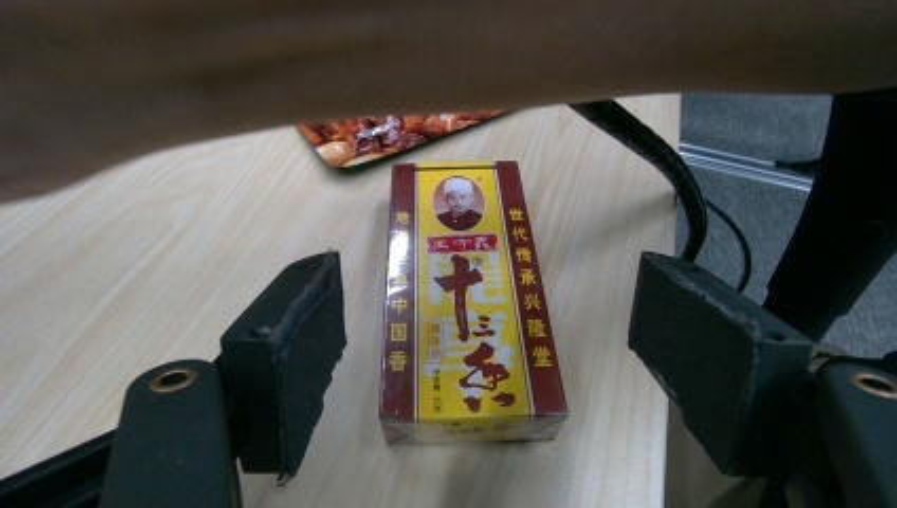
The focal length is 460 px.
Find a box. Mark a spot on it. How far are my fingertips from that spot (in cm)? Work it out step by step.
Where the fingertips would meet: at (487, 284), depth: about 11.4 cm
Box: at (472, 386), depth: about 14.5 cm
Forward = object depth - fingertip depth = 14.5 - 11.4 = 3.1 cm
Right of the fingertips: about -0.2 cm
Down from the fingertips: about 3.4 cm
Straight-line distance = sqrt(forward^2 + right^2 + down^2) = sqrt(3.1^2 + (-0.2)^2 + 3.4^2) = 4.6 cm
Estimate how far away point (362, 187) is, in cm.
23.6
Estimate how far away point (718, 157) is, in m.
1.264
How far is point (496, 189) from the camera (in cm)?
20.1
